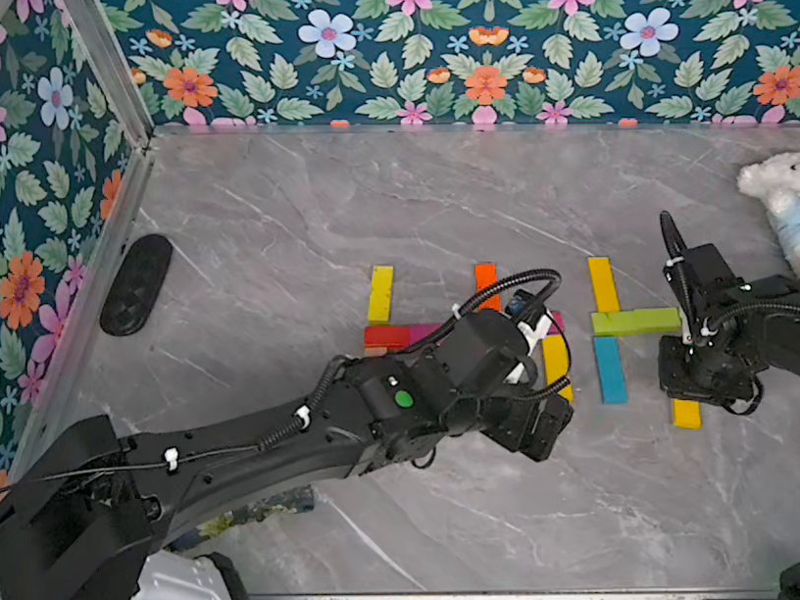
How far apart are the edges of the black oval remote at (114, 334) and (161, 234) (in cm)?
17.0
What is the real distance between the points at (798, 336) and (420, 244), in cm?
58.7
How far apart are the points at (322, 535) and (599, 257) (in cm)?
52.6
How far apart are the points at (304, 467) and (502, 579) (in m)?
0.401
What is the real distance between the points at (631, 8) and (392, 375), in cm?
73.8
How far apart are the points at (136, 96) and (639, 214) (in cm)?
84.8
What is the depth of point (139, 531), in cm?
42.9
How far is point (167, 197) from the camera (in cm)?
114.6
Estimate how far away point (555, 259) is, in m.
1.065
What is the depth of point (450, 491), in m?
0.857
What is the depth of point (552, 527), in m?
0.827
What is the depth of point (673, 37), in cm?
112.8
